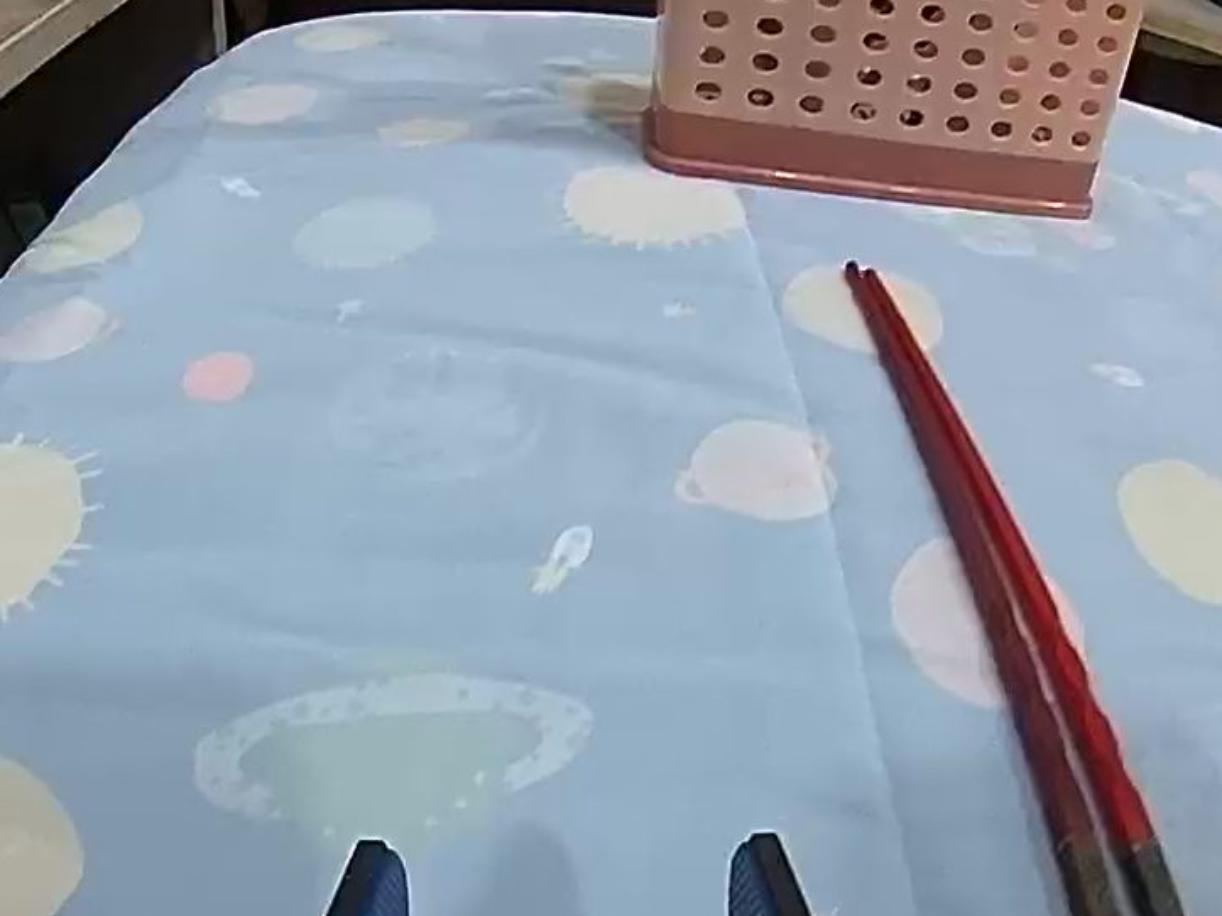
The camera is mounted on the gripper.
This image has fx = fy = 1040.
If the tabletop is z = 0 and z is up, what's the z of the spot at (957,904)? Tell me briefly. Its height is 0.0 cm.
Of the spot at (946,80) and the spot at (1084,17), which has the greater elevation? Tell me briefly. It's the spot at (1084,17).
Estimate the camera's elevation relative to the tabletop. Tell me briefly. The camera is at 16.5 cm.
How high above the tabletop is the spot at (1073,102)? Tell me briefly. Its height is 4.7 cm.
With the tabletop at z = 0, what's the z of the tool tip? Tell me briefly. I'd estimate 4.5 cm.
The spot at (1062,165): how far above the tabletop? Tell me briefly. Its height is 1.9 cm.
